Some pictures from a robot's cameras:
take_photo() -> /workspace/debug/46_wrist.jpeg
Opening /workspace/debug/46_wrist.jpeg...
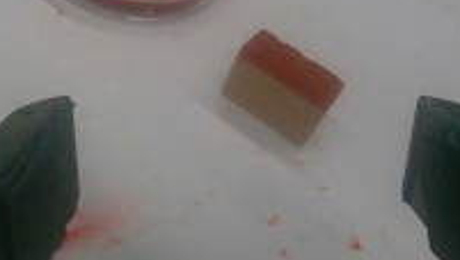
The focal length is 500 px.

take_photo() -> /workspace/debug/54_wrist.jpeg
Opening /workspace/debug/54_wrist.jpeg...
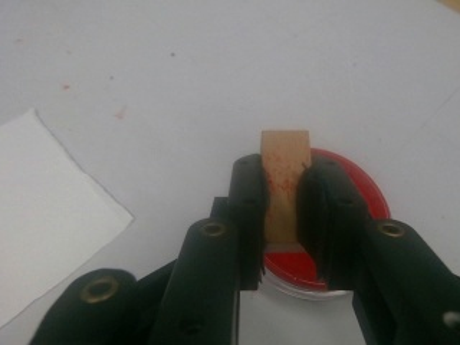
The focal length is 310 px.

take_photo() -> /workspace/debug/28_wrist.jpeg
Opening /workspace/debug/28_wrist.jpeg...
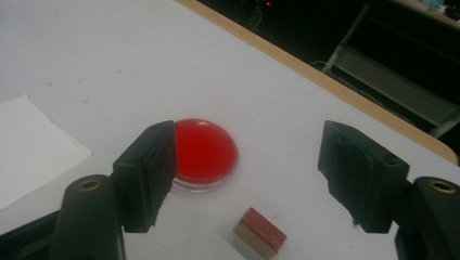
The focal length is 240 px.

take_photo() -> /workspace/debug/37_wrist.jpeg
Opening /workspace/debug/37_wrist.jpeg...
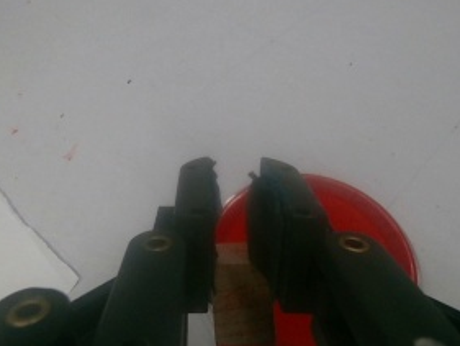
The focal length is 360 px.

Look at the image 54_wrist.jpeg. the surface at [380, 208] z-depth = 6.1 in
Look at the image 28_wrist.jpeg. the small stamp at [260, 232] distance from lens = 6.8 in
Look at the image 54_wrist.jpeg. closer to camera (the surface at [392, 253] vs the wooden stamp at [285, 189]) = the surface at [392, 253]
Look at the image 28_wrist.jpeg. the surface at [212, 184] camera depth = 8.0 in
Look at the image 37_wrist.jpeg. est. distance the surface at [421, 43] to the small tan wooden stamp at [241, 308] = 8.6 in
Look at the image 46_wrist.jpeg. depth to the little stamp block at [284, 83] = 6.5 in
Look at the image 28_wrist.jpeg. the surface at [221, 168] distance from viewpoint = 8.4 in
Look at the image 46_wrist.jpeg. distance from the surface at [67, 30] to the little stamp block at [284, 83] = 3.2 in
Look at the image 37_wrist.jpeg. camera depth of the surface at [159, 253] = 2.7 in
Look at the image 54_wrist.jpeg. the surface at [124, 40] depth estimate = 9.3 in
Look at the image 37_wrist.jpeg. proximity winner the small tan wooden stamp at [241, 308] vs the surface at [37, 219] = the small tan wooden stamp at [241, 308]
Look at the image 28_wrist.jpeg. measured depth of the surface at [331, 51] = 61.7 in
